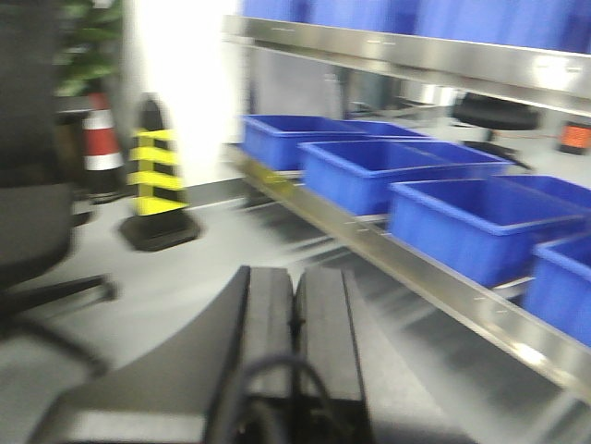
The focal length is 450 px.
Q1. Which one is more distant from the lens: the surface at x=273, y=277 or the surface at x=446, y=30?
A1. surface at x=446, y=30

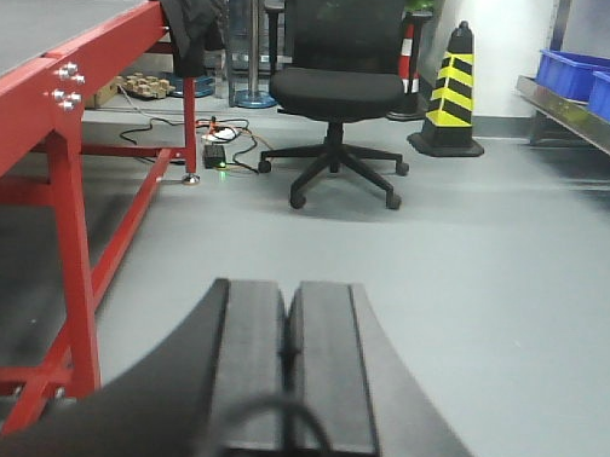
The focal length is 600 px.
Q2. Which one is more distant from the lens: the surface at x=150, y=120 or the surface at x=420, y=232?
A2. surface at x=150, y=120

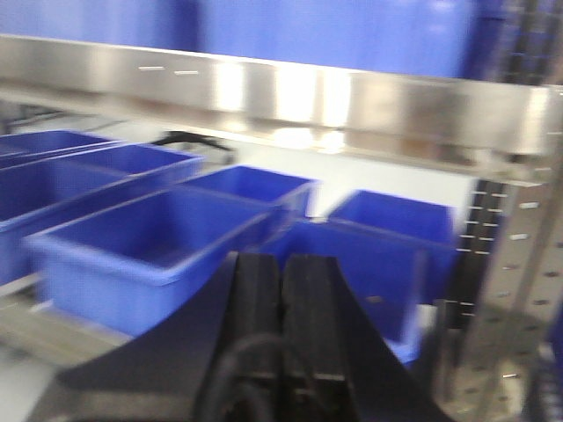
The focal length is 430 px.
Q3. Which one is more distant from the lens: the surface at x=99, y=82 or the surface at x=59, y=228?
A3. surface at x=59, y=228

